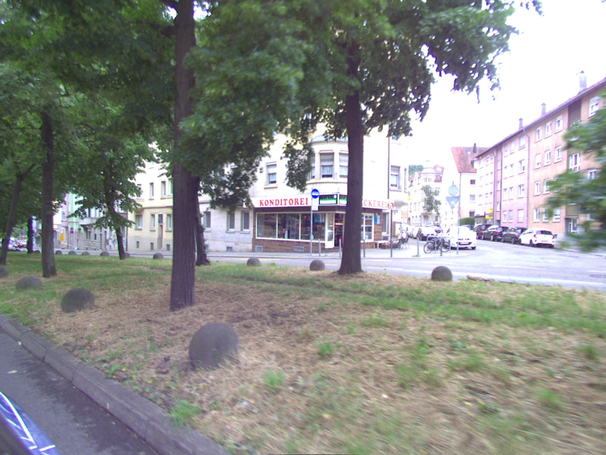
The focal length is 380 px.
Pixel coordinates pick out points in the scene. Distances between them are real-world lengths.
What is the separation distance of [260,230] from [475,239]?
14.9 meters

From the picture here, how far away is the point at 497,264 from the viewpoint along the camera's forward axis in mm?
14320

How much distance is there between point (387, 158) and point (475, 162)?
48219 mm

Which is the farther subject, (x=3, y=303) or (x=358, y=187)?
(x=358, y=187)

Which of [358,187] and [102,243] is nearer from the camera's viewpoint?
[358,187]

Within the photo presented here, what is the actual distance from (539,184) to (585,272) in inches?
1241

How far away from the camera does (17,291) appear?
838 cm

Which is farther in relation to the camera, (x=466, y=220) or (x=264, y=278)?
(x=466, y=220)

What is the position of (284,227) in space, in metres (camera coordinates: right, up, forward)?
(-1.46, 0.02, 30.70)

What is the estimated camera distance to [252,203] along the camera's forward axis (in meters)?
6.44

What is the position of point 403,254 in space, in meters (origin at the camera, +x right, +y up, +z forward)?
(5.71, -1.45, 21.13)

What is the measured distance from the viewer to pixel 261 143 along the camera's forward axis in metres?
4.43

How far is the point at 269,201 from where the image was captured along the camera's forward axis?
25.7 m

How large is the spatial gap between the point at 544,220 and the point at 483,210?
1850 cm

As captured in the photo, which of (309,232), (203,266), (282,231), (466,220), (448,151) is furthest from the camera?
(448,151)

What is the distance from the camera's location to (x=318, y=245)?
2361 cm

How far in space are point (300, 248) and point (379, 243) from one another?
540 centimetres

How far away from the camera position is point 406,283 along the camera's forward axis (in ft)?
27.0

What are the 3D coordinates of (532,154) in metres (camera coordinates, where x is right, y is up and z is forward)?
(24.68, 7.63, 39.72)

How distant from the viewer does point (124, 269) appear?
44.6 ft

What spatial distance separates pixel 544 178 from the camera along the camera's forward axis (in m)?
37.0

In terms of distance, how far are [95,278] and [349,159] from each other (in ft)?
24.2

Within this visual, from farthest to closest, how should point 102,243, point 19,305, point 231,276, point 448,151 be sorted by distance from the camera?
point 448,151 → point 102,243 → point 231,276 → point 19,305
